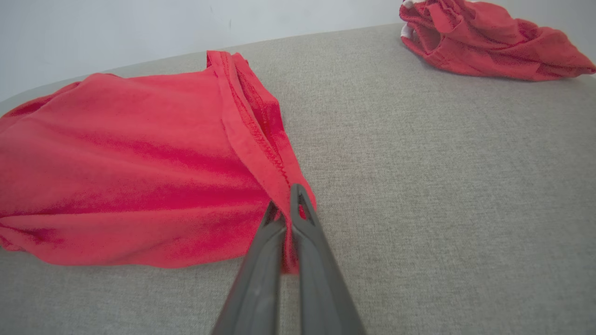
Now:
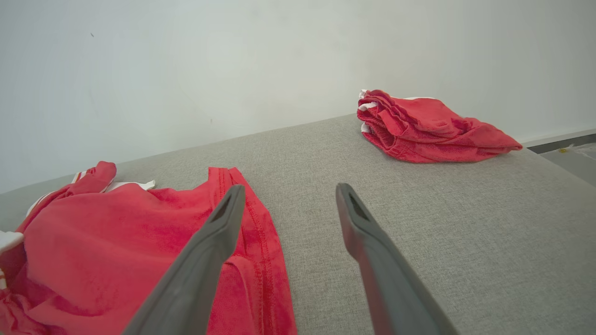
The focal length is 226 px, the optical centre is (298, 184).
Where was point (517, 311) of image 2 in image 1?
[544, 233]
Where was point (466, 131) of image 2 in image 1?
[532, 39]
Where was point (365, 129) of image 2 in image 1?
[405, 33]
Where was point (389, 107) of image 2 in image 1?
[443, 0]
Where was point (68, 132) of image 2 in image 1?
[83, 31]
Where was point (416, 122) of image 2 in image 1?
[473, 15]
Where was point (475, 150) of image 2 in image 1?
[536, 67]
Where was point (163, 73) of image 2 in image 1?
out of view
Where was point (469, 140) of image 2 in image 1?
[533, 51]
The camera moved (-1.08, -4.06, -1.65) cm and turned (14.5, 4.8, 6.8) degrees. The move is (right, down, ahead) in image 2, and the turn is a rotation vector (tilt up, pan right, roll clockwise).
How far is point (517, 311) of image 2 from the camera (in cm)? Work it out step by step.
Same point in image 1: (544, 233)
Lens distortion: too large to triangulate
Depth by eye ≈ 13.7 cm
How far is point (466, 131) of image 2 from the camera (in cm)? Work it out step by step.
Same point in image 1: (532, 39)
Lens distortion: too large to triangulate
Depth by eye ≈ 25.5 cm
